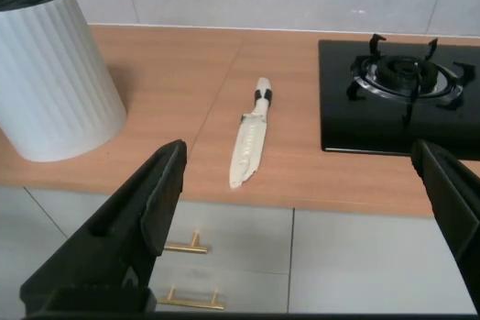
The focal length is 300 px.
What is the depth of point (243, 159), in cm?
41.1
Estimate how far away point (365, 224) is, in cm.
43.3
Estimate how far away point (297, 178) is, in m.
0.40
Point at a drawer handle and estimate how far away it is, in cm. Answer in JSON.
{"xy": [191, 248], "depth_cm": 47.2}
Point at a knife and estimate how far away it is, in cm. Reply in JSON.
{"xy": [248, 147], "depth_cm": 42.8}
